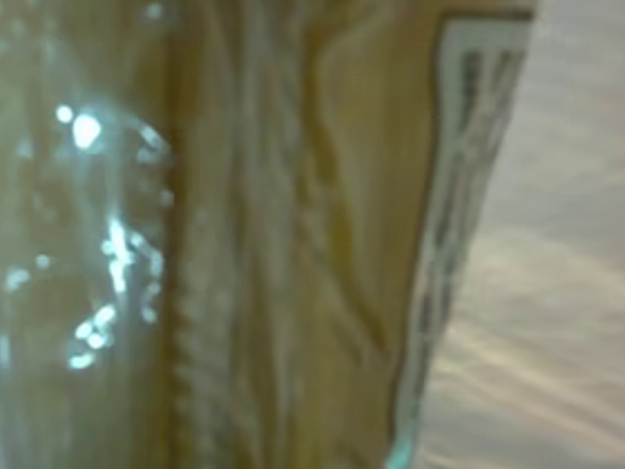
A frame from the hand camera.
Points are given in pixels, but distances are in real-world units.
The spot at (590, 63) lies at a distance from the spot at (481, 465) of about 132 mm.
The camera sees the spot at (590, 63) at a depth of 242 mm.
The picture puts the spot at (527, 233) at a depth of 241 mm.
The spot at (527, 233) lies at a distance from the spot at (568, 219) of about 14 mm.
